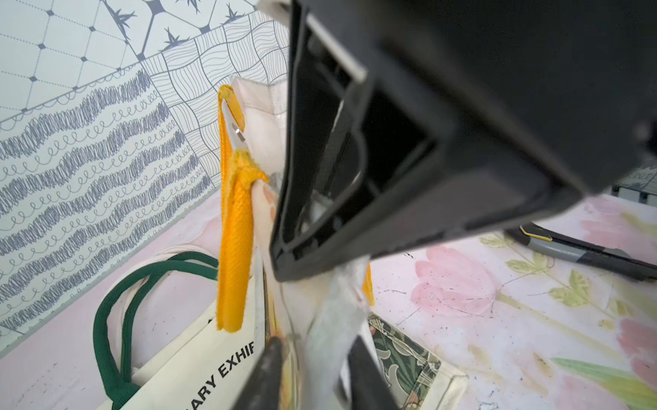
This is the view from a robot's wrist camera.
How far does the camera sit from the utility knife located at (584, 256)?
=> Approx. 33.1 cm
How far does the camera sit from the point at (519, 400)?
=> Approx. 26.0 cm
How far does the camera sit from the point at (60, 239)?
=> Approx. 41.1 cm
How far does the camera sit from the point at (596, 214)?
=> Approx. 38.1 cm
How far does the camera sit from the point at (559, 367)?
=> Approx. 27.3 cm
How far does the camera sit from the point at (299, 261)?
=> Approx. 7.5 cm
